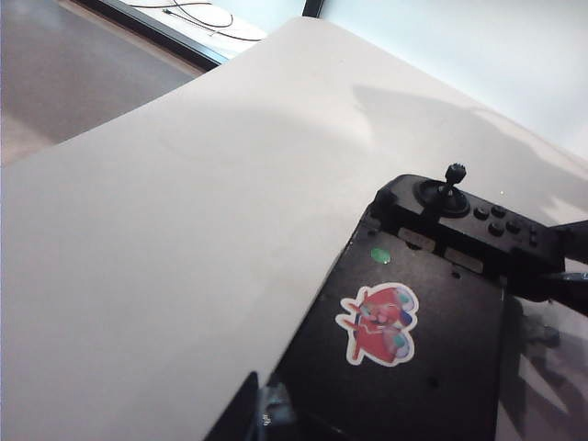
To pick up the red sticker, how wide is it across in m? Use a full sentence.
To fit around the red sticker, the fingers should spread 0.036 m.

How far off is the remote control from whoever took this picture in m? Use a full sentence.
The distance from the camera to the remote control is 0.165 m.

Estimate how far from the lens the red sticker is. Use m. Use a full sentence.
The picture puts the red sticker at a depth of 0.178 m.

